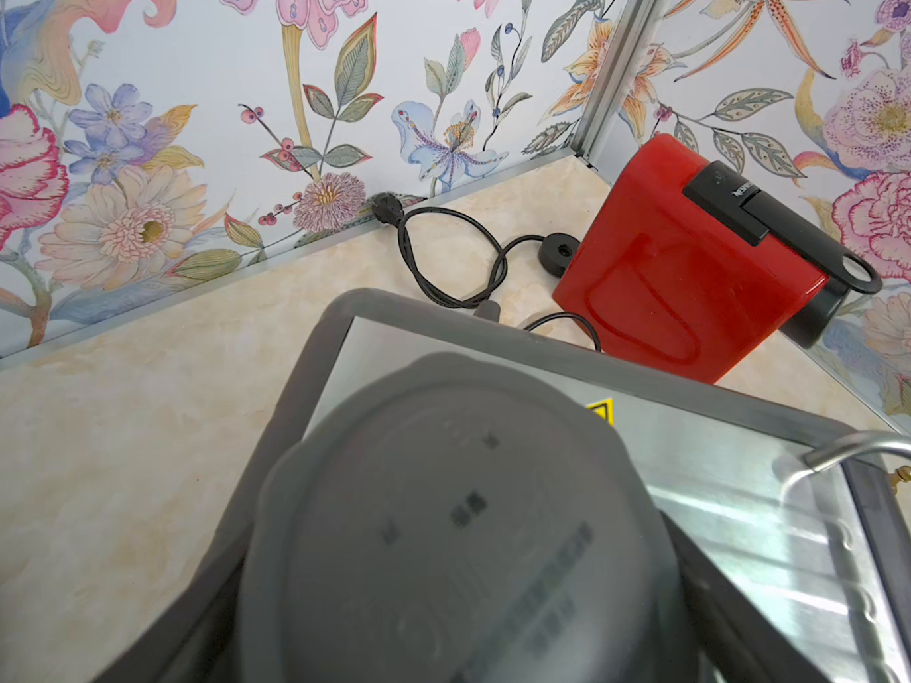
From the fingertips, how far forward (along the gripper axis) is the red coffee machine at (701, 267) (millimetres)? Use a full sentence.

Along the tool axis, the red coffee machine at (701, 267) sits beyond the tool tip by 291 mm.

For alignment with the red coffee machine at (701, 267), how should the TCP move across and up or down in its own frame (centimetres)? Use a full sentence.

The sideways and vertical offset from the gripper's axis to the red coffee machine at (701, 267) is 20.8 cm to the right and 7.4 cm down.

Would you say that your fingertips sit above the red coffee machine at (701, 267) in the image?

No.

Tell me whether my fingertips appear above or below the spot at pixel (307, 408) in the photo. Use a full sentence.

In the photo, the fingertips are below the spot at pixel (307, 408).

